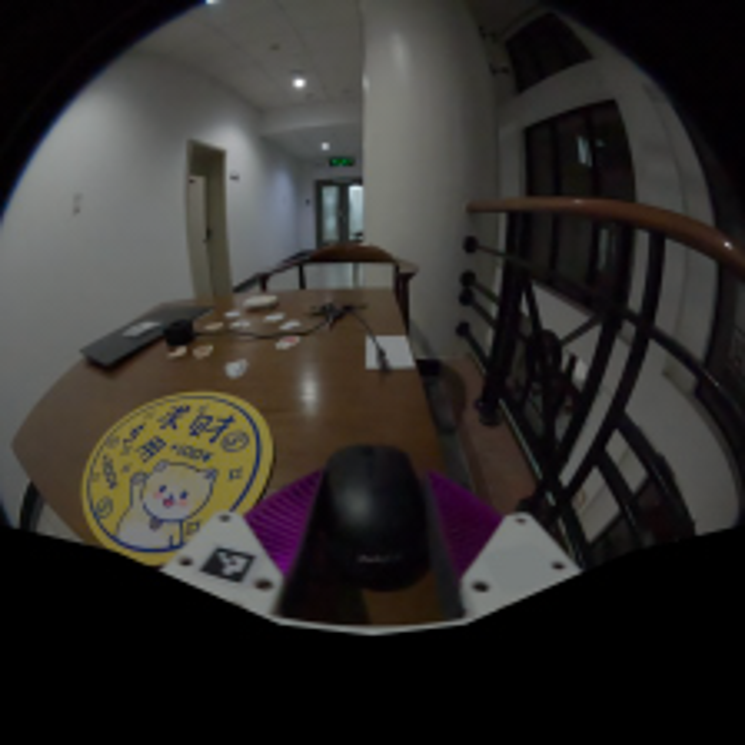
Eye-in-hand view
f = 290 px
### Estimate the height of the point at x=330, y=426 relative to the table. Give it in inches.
0.0 inches

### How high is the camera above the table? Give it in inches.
6.7 inches

